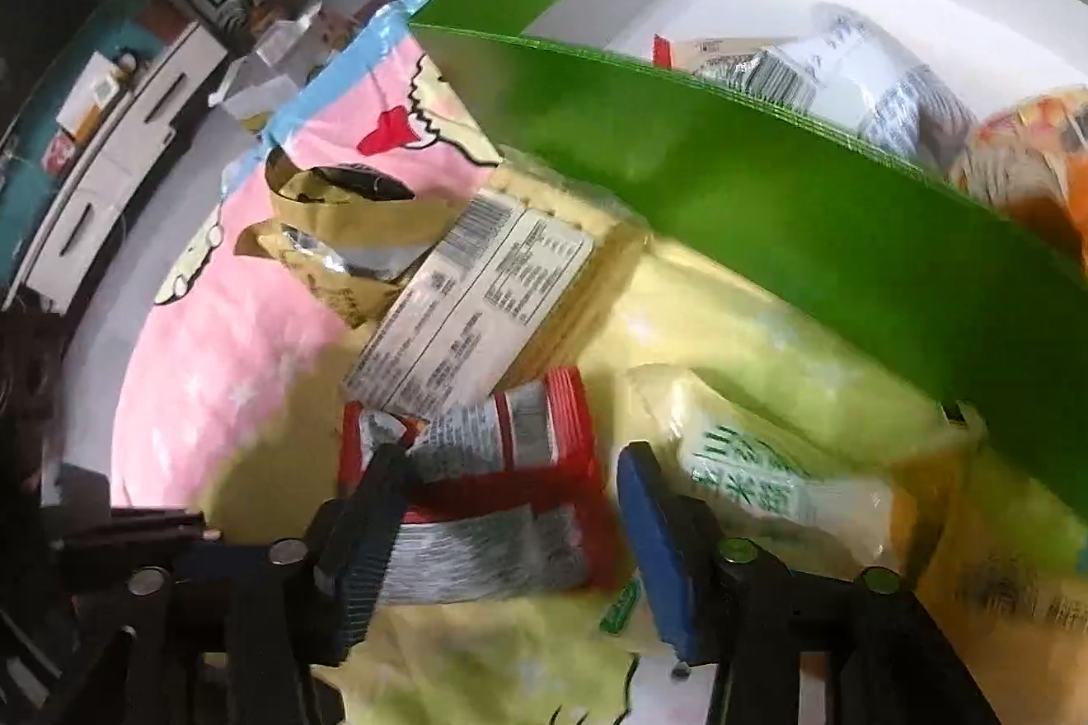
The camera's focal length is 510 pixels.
Is the claim 'the cream packet at column 489, row 304 is nearer the camera than the pale yellow-green packet at column 759, row 469' true? -> No
Using clock directions with 12 straight ahead, is the green box at column 808, row 222 nearer 9 o'clock or 3 o'clock for someone in front of the camera facing it? -> 9 o'clock
Scanning this photo from bottom to top, which of the pale yellow-green packet at column 759, row 469 or the cream packet at column 489, row 304 do you reach last? -> The cream packet
Interpolating halfway from the cream packet at column 489, row 304 toward the pale yellow-green packet at column 759, row 469, is the new point to the left or right of where you started? -> Right
